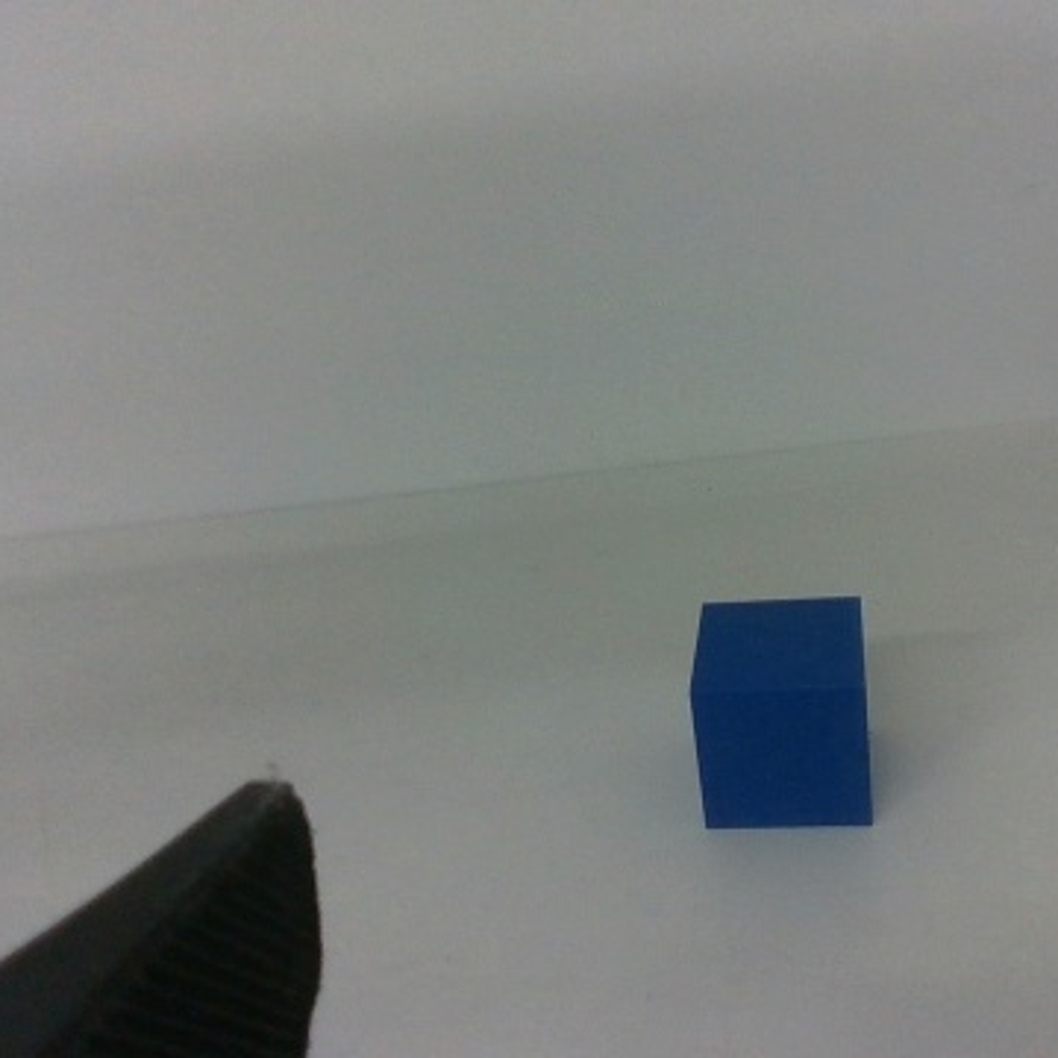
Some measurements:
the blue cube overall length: 7 cm
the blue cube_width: 5 cm
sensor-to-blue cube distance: 37 cm
